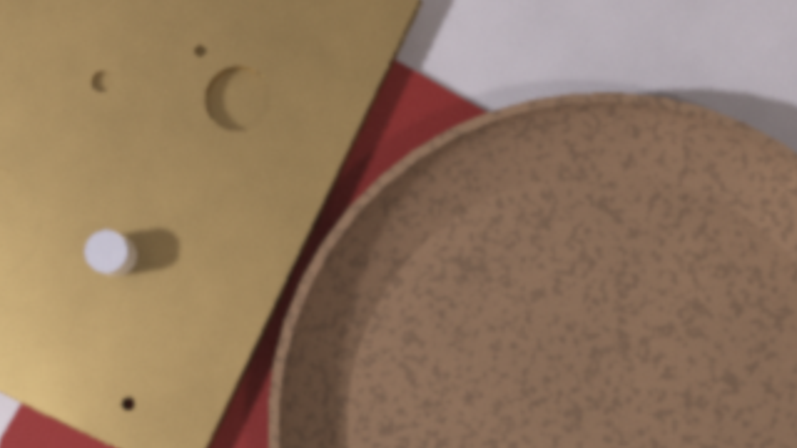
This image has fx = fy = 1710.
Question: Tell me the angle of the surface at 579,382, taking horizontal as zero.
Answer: Roughly 0 degrees

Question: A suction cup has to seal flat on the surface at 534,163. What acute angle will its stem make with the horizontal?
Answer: Roughly 62 degrees

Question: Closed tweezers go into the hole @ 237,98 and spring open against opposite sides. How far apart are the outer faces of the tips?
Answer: Roughly 1 in

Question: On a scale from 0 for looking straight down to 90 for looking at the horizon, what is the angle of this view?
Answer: Roughly 8 degrees

